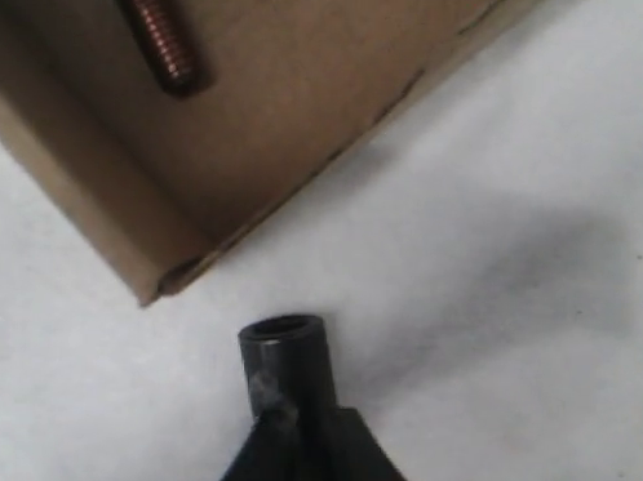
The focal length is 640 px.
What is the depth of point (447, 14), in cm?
13.7
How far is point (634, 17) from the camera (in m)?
0.139
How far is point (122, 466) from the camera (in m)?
0.142
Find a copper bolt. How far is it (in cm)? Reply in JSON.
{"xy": [153, 13], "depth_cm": 12.7}
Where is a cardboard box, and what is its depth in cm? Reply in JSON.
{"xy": [162, 179], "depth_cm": 13.7}
